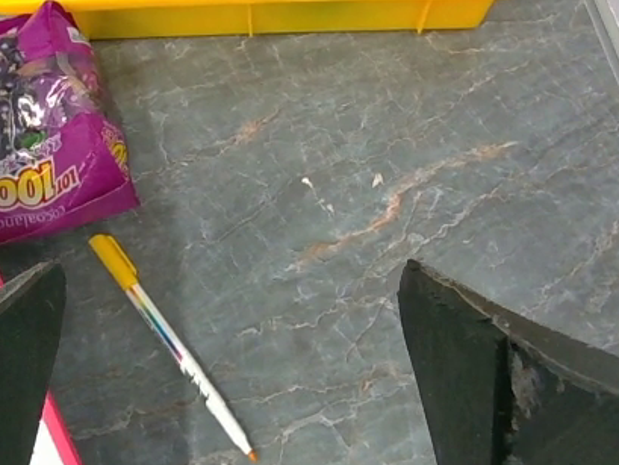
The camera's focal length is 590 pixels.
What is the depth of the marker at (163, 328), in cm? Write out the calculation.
Actual size ≈ 16.8 cm
Opposite edges: (97, 235), (255, 456)
Size in pixels = sqrt((255 - 97)^2 + (456 - 235)^2) = 272 px
Depth = focal length * actual size / size in pixels = 590 * 16.8 / 272 = 36.4 cm
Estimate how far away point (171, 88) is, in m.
0.441
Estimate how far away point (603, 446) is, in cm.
6.8
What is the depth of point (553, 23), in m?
0.446
